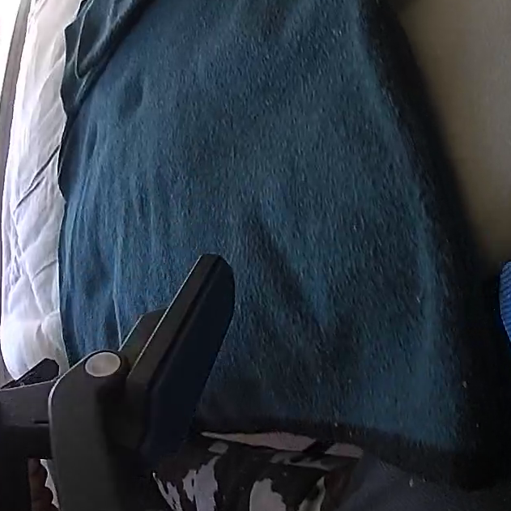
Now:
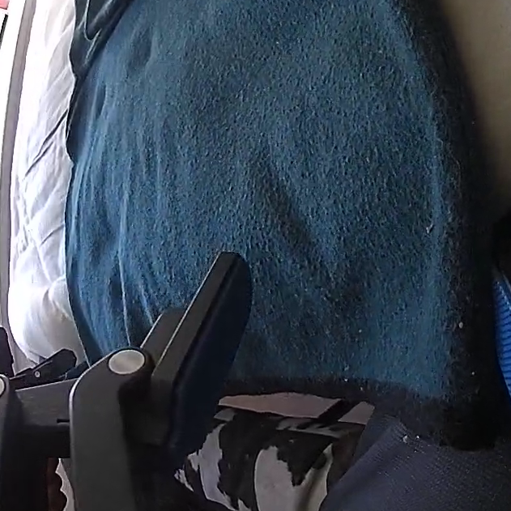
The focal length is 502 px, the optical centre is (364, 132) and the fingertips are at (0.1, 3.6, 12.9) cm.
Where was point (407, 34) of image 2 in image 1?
[393, 115]
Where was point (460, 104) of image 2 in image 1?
[445, 186]
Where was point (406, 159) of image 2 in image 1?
[391, 231]
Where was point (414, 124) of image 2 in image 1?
[397, 199]
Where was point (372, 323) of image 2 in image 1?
[360, 375]
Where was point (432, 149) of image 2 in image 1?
[417, 225]
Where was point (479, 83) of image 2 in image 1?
[460, 166]
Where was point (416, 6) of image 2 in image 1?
[401, 89]
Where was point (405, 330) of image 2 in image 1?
[393, 383]
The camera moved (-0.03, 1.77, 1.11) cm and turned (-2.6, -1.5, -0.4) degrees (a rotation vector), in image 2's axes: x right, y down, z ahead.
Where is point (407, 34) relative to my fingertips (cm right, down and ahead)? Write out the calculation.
In image 1: (393, 115)
Lens distortion: small
Corrected for the turn = (393, 115) rotated by (2.6, 1.5, 0.4) degrees = (407, 92)
Shift in y = 92 - 34 = 58 px
Pixels from centre = 92 - 132 = -40 px
Depth = (focal length · move down - pixels from centre · move ahead) / shift = (502 · 1.77 - (-40) · 1.11) / 58 = (888.54 - (-44.4)) / 58 = 932.94 / 58 = 16.1 cm
Right of the camera = (x - centre x) · depth / focal length = (407 - 364) · 16.1 / 502 = 1.4 cm
Down from the camera = (y - centre y) · depth / focal length = (34 - 132) · 16.1 / 502 = -3.1 cm
From the fingertips = (right, down, depth) - fingertips = (1.4, -3.1, 16.1) - (0.1, 3.6, 12.9) = (1.3, -6.7, 3.2) cm
Between the fingers? no
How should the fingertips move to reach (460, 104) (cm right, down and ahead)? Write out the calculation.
In image 1: (445, 186)
Lens distortion: small
Corrected for the turn = (445, 186) rotated by (2.6, 1.5, 0.4) degrees = (458, 164)
Shift in y = 164 - 104 = 60 px
Pixels from centre = 164 - 132 = 32 px
Depth = (focal length · move down - pixels from centre · move ahead) / shift = (502 · 1.77 - 32 · 1.11) / 60 = (888.54 - 35.52) / 60 = 853.02 / 60 = 14.2 cm
Right of the camera = (x - centre x) · depth / focal length = (460 - 364) · 14.2 / 502 = 2.7 cm
Down from the camera = (y - centre y) · depth / focal length = (104 - 132) · 14.2 / 502 = -0.8 cm
From the fingertips = (right, down, depth) - fingertips = (2.7, -0.8, 14.2) - (0.1, 3.6, 12.9) = (2.6, -4.4, 1.3) cm
Between the fingers? no
